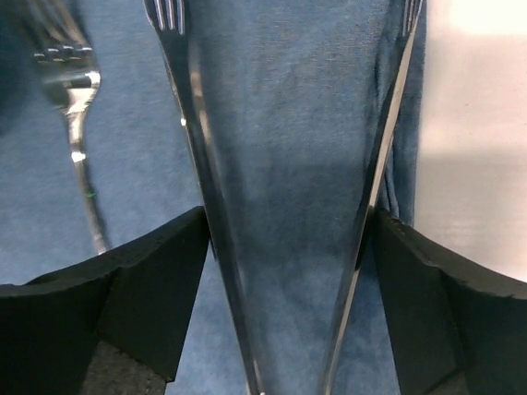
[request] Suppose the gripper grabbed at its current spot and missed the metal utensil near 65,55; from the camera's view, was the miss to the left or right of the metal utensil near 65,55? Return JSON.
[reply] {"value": "right"}
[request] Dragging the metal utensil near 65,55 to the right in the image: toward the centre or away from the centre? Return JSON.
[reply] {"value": "toward the centre"}
